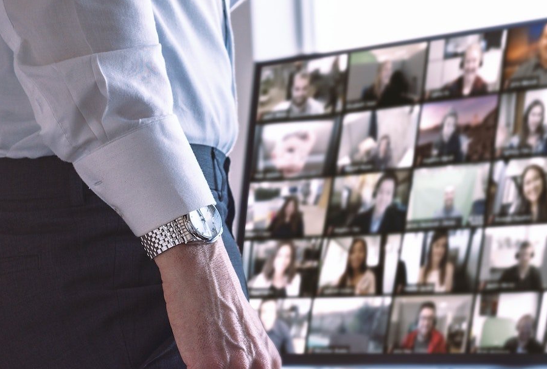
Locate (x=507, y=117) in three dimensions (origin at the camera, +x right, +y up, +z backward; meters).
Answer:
(0.29, 0.08, -1.39)

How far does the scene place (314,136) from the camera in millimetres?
1574

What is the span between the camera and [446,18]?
7.13 ft

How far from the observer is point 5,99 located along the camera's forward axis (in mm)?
863

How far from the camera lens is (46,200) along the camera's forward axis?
32.4 inches

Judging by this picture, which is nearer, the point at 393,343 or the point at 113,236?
the point at 113,236

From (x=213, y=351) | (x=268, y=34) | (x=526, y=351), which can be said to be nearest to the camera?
(x=213, y=351)

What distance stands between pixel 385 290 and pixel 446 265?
0.29 ft

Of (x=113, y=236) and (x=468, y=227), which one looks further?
(x=468, y=227)

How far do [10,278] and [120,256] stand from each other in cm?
8

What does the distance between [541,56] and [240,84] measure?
95cm

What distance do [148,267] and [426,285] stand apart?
2.13 ft

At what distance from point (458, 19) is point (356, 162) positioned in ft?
2.44

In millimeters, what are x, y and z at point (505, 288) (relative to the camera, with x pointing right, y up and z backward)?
(273, -123, -1330)

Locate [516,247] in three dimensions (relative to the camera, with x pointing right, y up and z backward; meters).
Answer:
(0.29, -0.07, -1.34)

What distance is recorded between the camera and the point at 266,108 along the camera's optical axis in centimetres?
165

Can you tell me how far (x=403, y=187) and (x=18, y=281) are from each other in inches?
28.8

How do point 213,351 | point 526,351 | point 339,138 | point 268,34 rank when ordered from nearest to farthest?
point 213,351 → point 526,351 → point 339,138 → point 268,34

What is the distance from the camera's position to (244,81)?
2.24 meters

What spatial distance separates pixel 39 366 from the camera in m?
0.82

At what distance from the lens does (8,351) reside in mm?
827

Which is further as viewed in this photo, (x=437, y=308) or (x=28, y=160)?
(x=437, y=308)

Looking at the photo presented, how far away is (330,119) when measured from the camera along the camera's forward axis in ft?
5.13
